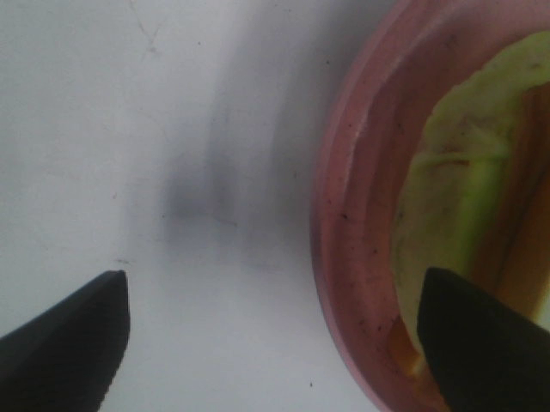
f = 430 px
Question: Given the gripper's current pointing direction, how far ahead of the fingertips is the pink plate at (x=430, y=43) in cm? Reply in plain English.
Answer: The pink plate at (x=430, y=43) lies ahead of the gripper tips, along the gripper axis, by 6.4cm.

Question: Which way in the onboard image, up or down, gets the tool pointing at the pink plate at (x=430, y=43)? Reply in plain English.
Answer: Aiming the end effector at the pink plate at (x=430, y=43) requires, in the camera image, a move up.

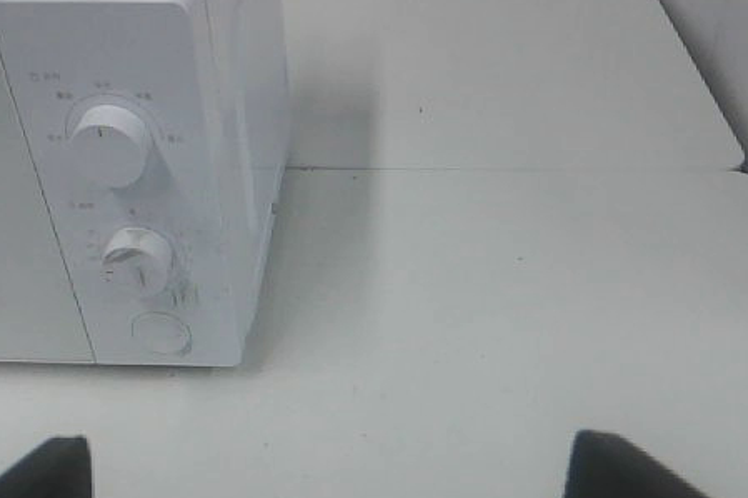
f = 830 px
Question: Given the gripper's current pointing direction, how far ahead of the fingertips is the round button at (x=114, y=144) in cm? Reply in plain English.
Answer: The round button at (x=114, y=144) lies ahead of the gripper tips, along the gripper axis, by 29.2cm.

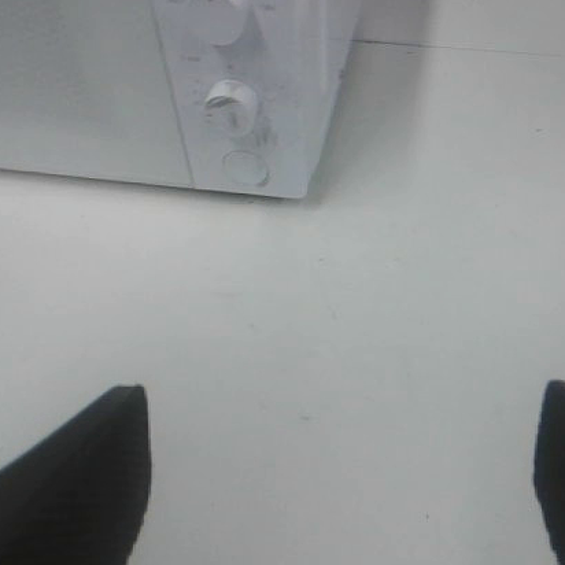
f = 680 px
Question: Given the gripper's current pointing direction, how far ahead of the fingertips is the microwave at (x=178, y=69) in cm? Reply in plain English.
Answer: The microwave at (x=178, y=69) lies ahead of the gripper tips, along the gripper axis, by 38.0cm.

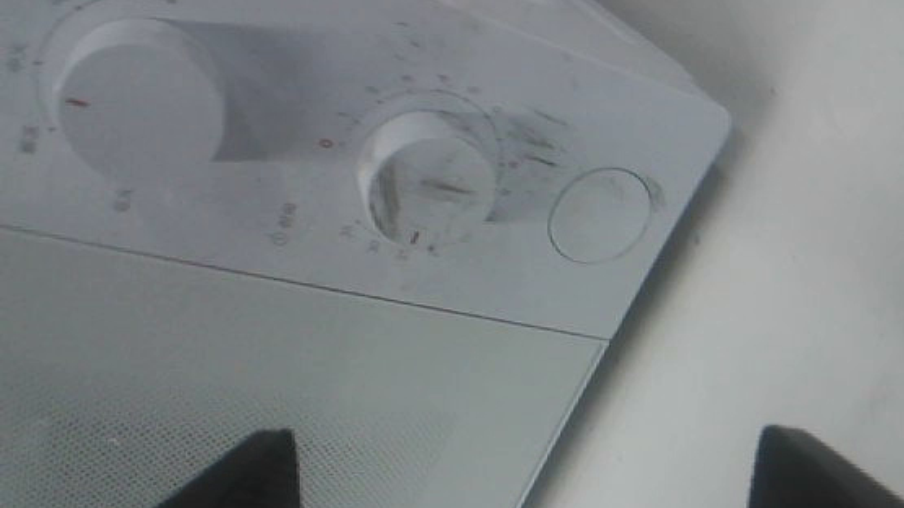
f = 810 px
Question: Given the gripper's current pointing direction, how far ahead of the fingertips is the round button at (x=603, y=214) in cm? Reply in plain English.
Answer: The round button at (x=603, y=214) lies ahead of the gripper tips, along the gripper axis, by 15.1cm.

